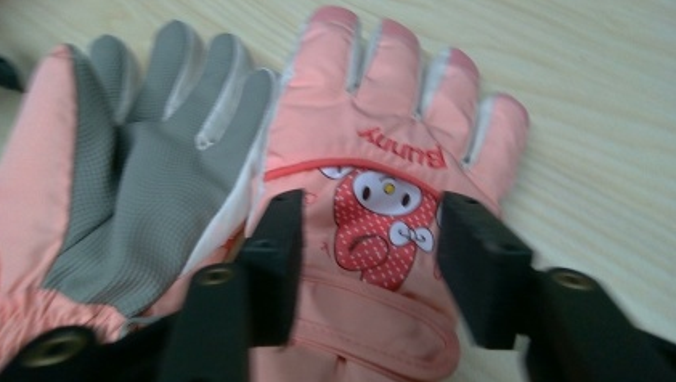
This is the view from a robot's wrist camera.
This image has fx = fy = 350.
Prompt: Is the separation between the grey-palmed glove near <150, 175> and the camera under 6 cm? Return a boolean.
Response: false

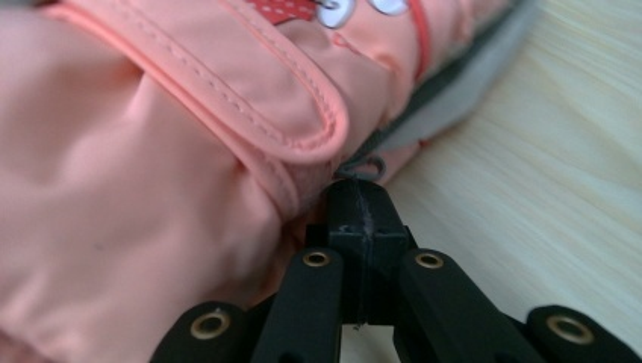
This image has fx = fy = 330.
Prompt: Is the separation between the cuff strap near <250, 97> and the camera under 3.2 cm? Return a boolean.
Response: false

